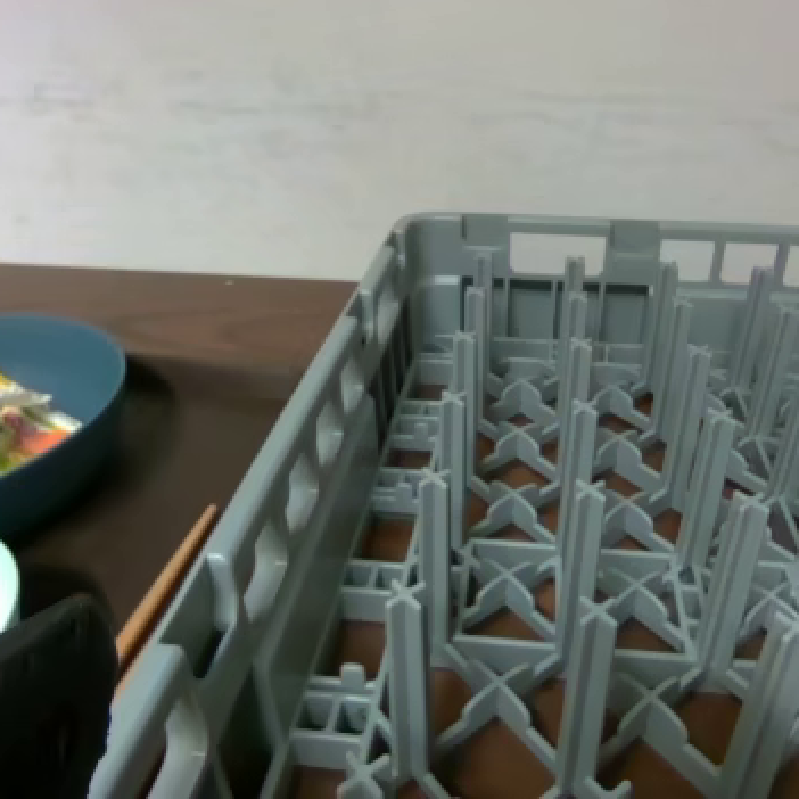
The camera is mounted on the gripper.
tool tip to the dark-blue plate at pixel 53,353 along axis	13 in
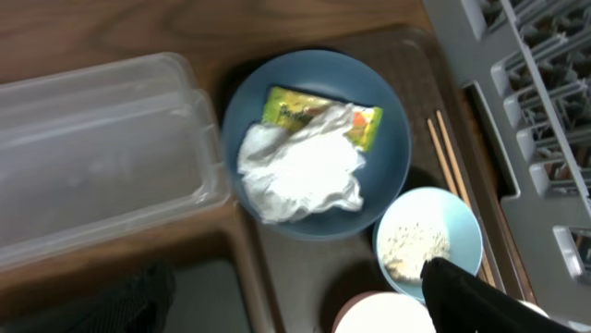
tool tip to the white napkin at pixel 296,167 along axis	9 in
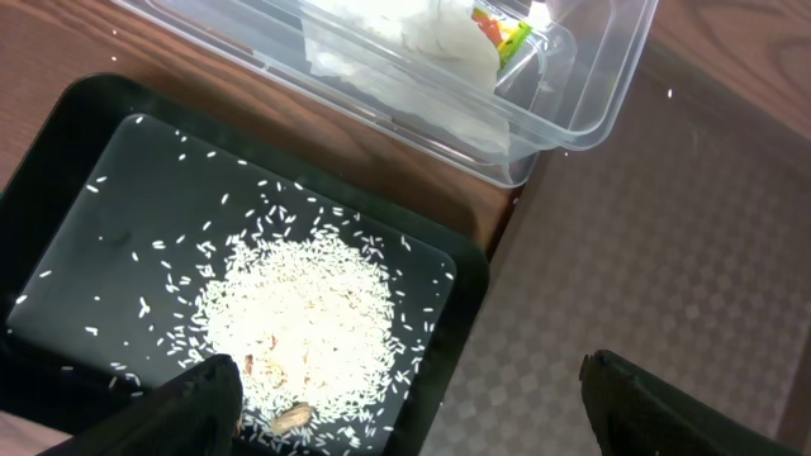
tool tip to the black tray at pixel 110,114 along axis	8 in
